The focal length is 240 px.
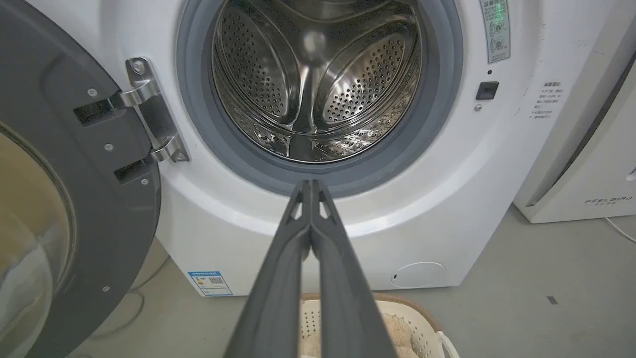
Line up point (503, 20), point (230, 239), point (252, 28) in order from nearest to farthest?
point (503, 20) → point (230, 239) → point (252, 28)

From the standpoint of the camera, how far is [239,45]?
60.8 cm

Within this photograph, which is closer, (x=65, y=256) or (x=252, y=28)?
(x=65, y=256)

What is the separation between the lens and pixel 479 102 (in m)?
0.302

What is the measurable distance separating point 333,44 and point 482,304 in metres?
0.715

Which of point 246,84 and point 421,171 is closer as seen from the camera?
point 421,171

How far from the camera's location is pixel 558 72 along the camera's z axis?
0.259m

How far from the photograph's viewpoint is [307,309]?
1.468ft

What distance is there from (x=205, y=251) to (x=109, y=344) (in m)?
0.370

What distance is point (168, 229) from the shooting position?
41.8cm

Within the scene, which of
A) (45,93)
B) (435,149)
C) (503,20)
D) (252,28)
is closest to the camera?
(45,93)

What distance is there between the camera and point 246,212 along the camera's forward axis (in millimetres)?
419

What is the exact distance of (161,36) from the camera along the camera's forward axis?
258mm

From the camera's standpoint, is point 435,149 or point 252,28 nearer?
point 435,149

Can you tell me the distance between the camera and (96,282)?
29.3 cm

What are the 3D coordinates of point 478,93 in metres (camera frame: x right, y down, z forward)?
(0.202, -0.099, 0.294)

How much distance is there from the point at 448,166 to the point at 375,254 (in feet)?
0.699

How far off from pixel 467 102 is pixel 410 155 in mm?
97

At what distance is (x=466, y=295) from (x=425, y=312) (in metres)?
0.243

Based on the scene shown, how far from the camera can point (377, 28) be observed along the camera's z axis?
1.918 feet

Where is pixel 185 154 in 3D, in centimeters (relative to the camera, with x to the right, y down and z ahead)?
(-18.5, -2.7, 34.3)

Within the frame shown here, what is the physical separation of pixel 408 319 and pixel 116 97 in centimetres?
54.0

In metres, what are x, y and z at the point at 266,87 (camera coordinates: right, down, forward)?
(-0.136, -0.238, 0.672)
